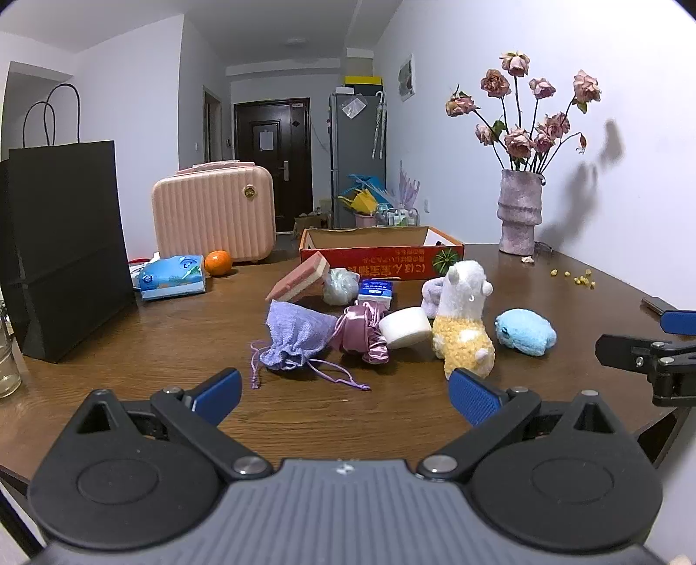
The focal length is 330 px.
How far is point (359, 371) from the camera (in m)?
0.362
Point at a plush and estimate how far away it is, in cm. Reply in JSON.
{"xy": [523, 330], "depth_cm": 37.1}
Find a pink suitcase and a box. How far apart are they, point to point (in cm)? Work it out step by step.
Pink suitcase: pixel (211, 207), depth: about 70.8 cm
Box: pixel (407, 254), depth: about 62.2 cm
Offset across the image: about 45.5 cm
Depth offset = 70.8 - 62.2 = 8.6 cm
Total distance = sqrt(offset across the image^2 + depth offset^2) = sqrt(45.5^2 + 8.6^2) = 46.3 cm
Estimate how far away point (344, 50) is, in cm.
337.9
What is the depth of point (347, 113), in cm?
296.0
